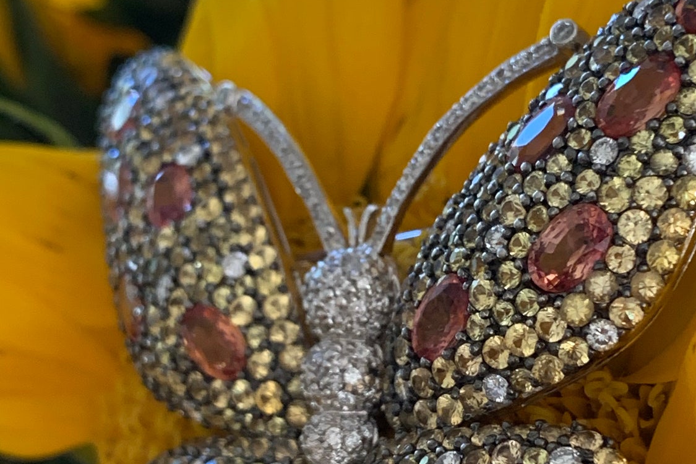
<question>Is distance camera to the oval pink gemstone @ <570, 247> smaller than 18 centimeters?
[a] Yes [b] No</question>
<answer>a</answer>
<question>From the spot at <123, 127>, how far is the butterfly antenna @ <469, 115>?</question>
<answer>3 centimeters</answer>
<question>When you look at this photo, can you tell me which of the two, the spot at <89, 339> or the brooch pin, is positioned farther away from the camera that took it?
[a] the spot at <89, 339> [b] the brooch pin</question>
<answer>a</answer>
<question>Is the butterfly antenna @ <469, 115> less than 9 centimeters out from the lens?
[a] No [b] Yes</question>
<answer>a</answer>
